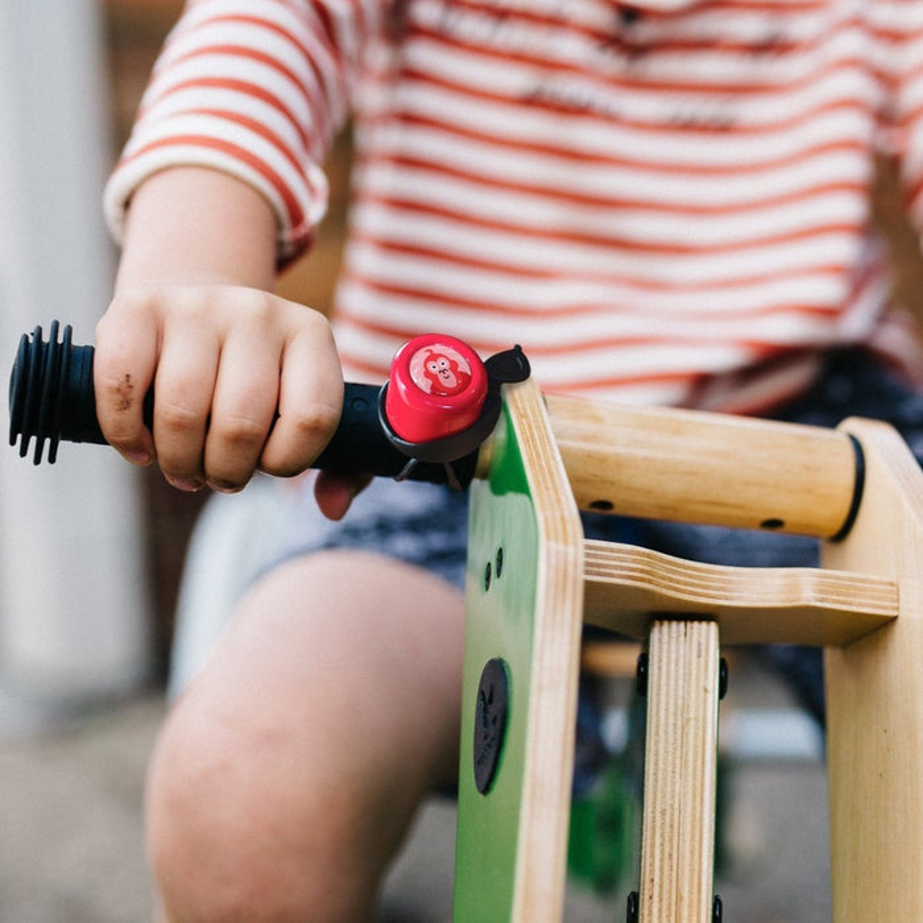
<question>To grasp the red bike bell at 434,388, what opening width is needed?
[a] 0.6 cm
[b] 2.9 cm
[c] 1.0 cm
[d] 1.7 cm</question>
<answer>b</answer>
<question>What's the span of the black handlebar grip at 73,416 along its longest direction?
[a] 12.2 cm
[b] 26.1 cm
[c] 56.2 cm</question>
<answer>a</answer>
<question>How far do you reckon the handlebar at 583,434 is from the black handlebar grip at 73,416?
[a] 6.9 cm
[b] 9.8 cm
[c] 14.0 cm
[d] 4.8 cm</question>
<answer>c</answer>
<question>Tell me how long the wooden beam at 732,596 is, end to end.
[a] 12.6 cm
[b] 7.9 cm
[c] 3.2 cm
[d] 5.0 cm</question>
<answer>b</answer>
